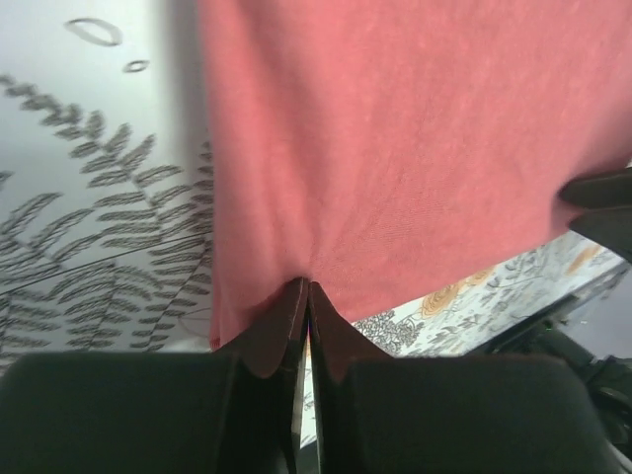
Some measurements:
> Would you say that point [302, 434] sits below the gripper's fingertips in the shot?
Yes
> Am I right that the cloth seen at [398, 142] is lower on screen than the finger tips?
No
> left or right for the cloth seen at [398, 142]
Right
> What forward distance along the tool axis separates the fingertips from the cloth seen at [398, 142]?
1.2 inches
